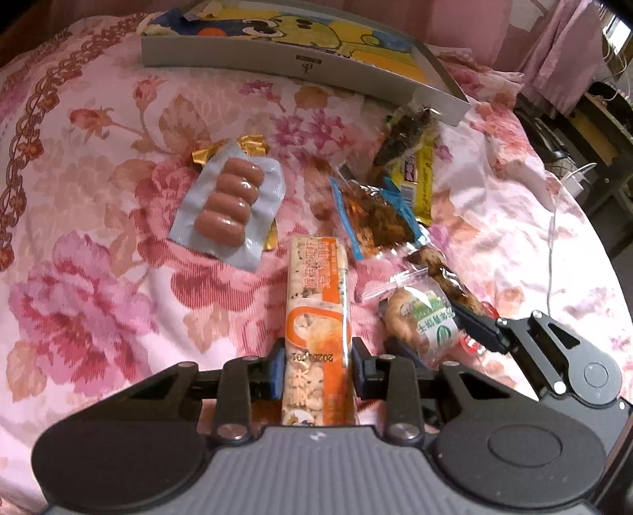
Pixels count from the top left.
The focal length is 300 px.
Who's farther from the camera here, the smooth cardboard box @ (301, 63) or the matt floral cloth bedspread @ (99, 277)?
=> The smooth cardboard box.
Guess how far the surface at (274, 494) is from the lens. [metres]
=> ~0.042 metres.
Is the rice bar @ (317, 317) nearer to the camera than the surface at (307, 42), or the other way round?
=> The rice bar @ (317, 317).
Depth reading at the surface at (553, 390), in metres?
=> ~0.111 metres.
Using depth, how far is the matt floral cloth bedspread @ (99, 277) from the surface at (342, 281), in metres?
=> ~0.158 metres.
